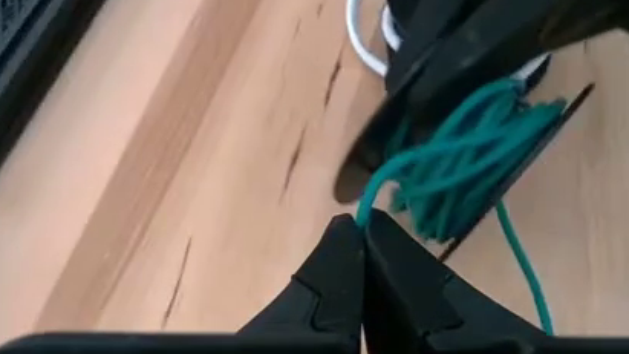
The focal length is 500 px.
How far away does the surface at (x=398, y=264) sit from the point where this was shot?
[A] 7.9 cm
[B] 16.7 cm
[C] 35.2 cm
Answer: [A]
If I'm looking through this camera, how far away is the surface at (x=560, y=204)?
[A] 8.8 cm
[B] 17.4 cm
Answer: [B]
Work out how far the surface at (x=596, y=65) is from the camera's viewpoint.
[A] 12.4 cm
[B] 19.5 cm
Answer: [B]
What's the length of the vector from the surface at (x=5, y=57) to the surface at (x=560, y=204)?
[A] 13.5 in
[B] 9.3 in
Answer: [B]
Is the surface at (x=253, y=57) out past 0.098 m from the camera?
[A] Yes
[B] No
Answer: [A]
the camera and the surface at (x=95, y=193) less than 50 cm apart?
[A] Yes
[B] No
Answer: [A]
